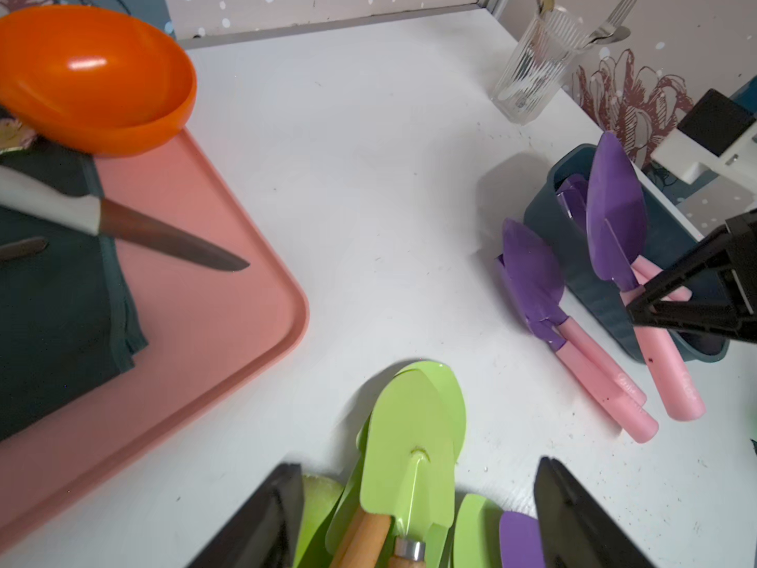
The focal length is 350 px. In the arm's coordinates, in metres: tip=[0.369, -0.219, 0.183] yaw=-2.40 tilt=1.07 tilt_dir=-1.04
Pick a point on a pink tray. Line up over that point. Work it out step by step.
Pink tray: at (224, 324)
Going straight down, the gripper lands at: (332, 496)
Error right in the image ≈ -0.086 m
Error up in the image ≈ 0.098 m
Image right, in the arm's axes = (cos(yaw), sin(yaw)) = (cos(-2.40), sin(-2.40)) = (-0.737, -0.675)
Image up, in the arm's axes = (-sin(yaw), cos(yaw)) = (0.675, -0.737)
Move = error right · image right + error up · image up = -0.086 · (-0.737, -0.675) + 0.098 · (0.675, -0.737) = (0.130, -0.014) m
New position = tip + move = (0.369, -0.219) + (0.130, -0.014) = (0.499, -0.233) m
Distance to move = √(0.130² + (-0.014)²) = 0.131 m
Lined up before moving (within 0.02 m)? 0.131 ≥ 0.02, so no
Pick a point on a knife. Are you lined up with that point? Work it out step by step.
Knife: at (95, 222)
Going straight down, the gripper lands at: (332, 496)
Error right in the image ≈ -0.176 m
Error up in the image ≈ 0.146 m
Image right, in the arm's axes = (cos(yaw), sin(yaw)) = (cos(-2.40), sin(-2.40)) = (-0.737, -0.675)
Image up, in the arm's axes = (-sin(yaw), cos(yaw)) = (0.675, -0.737)
Move = error right · image right + error up · image up = -0.176 · (-0.737, -0.675) + 0.146 · (0.675, -0.737) = (0.228, 0.011) m
New position = tip + move = (0.369, -0.219) + (0.228, 0.011) = (0.597, -0.208) m
Distance to move = √(0.228² + 0.011²) = 0.228 m
Lined up (within 0.02 m)? 0.228 ≥ 0.02, so no
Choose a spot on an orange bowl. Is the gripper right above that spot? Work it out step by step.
Orange bowl: at (81, 70)
Going straight down, the gripper lands at: (332, 496)
Error right in the image ≈ -0.217 m
Error up in the image ≈ 0.247 m
Image right, in the arm's axes = (cos(yaw), sin(yaw)) = (cos(-2.40), sin(-2.40)) = (-0.737, -0.675)
Image up, in the arm's axes = (-sin(yaw), cos(yaw)) = (0.675, -0.737)
Move = error right · image right + error up · image up = -0.217 · (-0.737, -0.675) + 0.247 · (0.675, -0.737) = (0.327, -0.036) m
New position = tip + move = (0.369, -0.219) + (0.327, -0.036) = (0.696, -0.255) m
Distance to move = √(0.327² + (-0.036)²) = 0.329 m
Lined up (within 0.02 m)? 0.329 ≥ 0.02, so no
